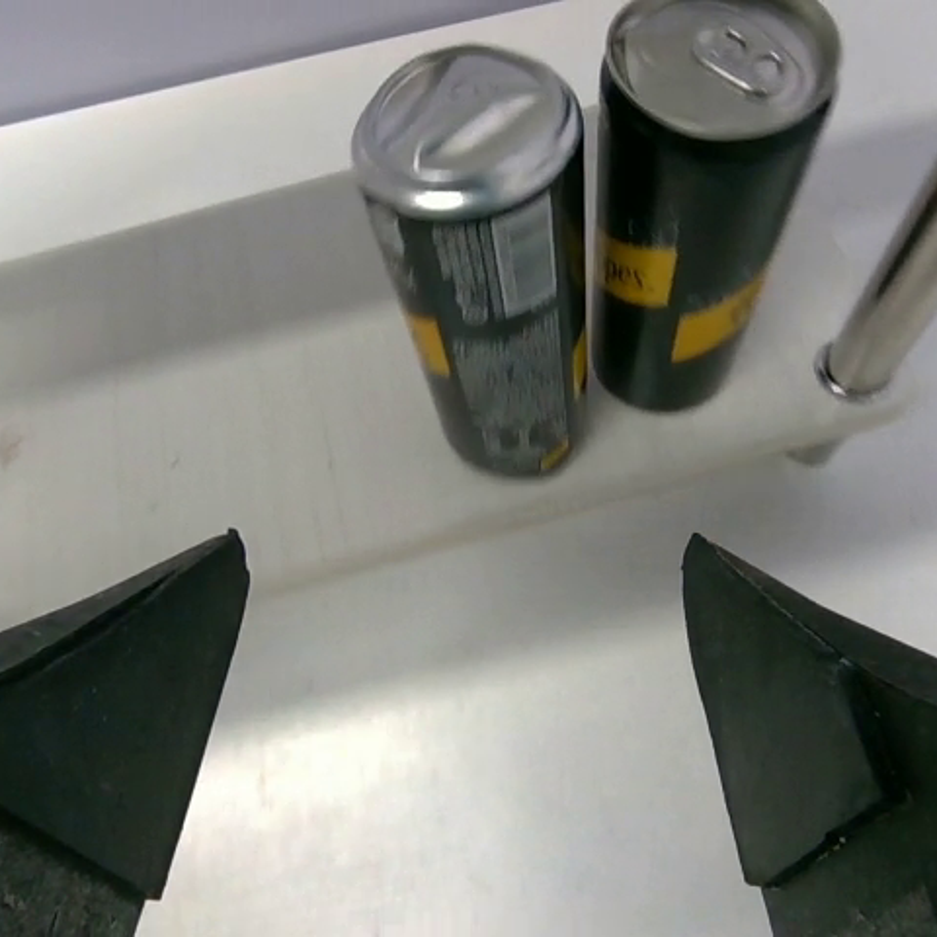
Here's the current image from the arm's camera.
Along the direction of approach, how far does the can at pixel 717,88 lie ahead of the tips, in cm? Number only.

10.2

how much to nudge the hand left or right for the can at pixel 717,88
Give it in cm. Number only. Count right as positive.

5.8

